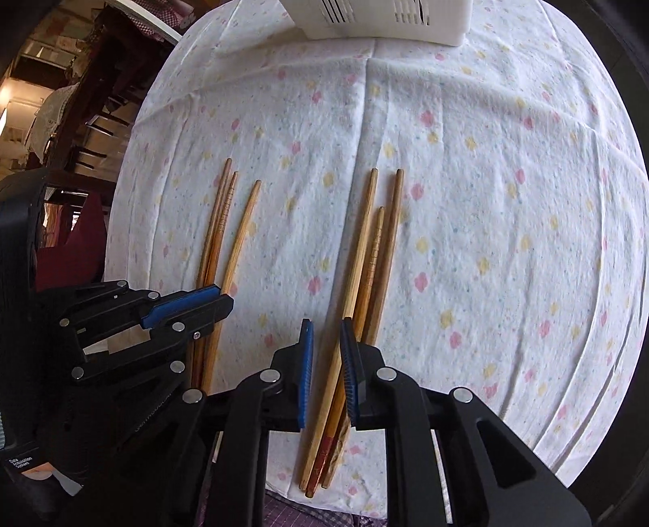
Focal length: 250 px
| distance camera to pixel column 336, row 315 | 14 centimeters |
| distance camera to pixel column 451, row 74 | 11 centimeters |
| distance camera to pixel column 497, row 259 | 11 centimeters |
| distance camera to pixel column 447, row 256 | 12 centimeters |
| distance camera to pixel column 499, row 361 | 11 centimeters |
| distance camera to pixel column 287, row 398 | 7 centimeters |
